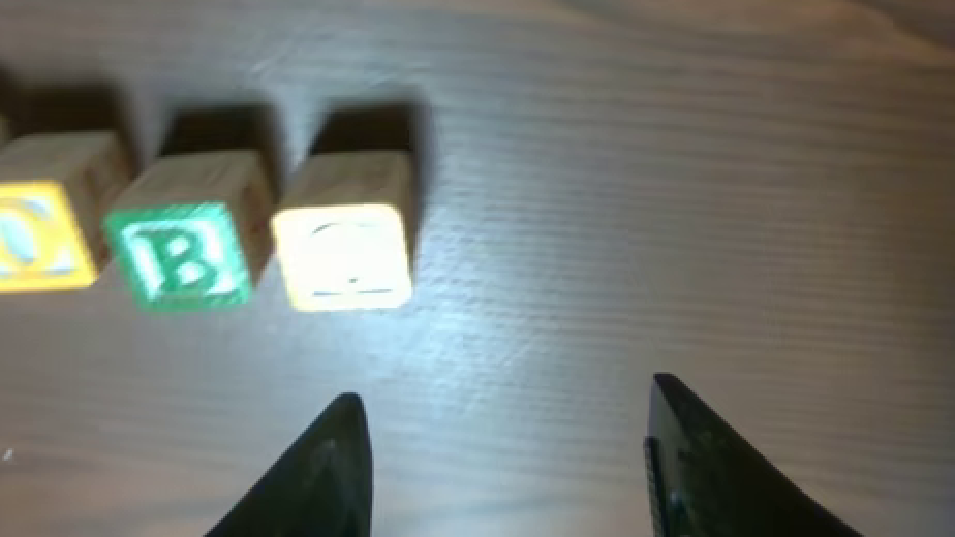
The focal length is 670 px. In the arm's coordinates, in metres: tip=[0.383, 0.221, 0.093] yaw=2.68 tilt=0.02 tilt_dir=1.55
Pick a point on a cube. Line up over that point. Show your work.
Cube: pixel (187, 219)
Going straight down, the gripper lands at: (488, 162)
Gap right in the image: about -0.072 m
Gap up in the image: about -0.002 m
Image right, in the arm's axes = (cos(yaw), sin(yaw)) = (cos(2.68), sin(2.68)) = (-0.895, 0.445)
Image up, in the arm's axes = (-sin(yaw), cos(yaw)) = (-0.445, -0.895)
Move = gap right * image right + gap up * image up = -0.072 * (-0.895, 0.445) + (-0.002) * (-0.445, -0.895) = (0.065, -0.030) m
Target = tip + move = (0.383, 0.221) + (0.065, -0.030) = (0.448, 0.191) m
Length of the move = sqrt(0.065^2 + (-0.030)^2) = 0.072 m
Lined up before moving (within 0.02 m)? 0.072 >= 0.02, so no
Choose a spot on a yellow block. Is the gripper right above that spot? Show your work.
Yellow block: pixel (11, 219)
Going straight down, the gripper lands at: (488, 162)
Gap right in the image: about -0.114 m
Gap up in the image: about -0.002 m
Image right, in the arm's axes = (cos(yaw), sin(yaw)) = (cos(2.68), sin(2.68)) = (-0.895, 0.445)
Image up, in the arm's axes = (-sin(yaw), cos(yaw)) = (-0.445, -0.895)
Move = gap right * image right + gap up * image up = -0.114 * (-0.895, 0.445) + (-0.002) * (-0.445, -0.895) = (0.103, -0.049) m
Target = tip + move = (0.383, 0.221) + (0.103, -0.049) = (0.486, 0.172) m
Length of the move = sqrt(0.103^2 + (-0.049)^2) = 0.114 m
Lined up (within 0.02 m)? 0.114 >= 0.02, so no
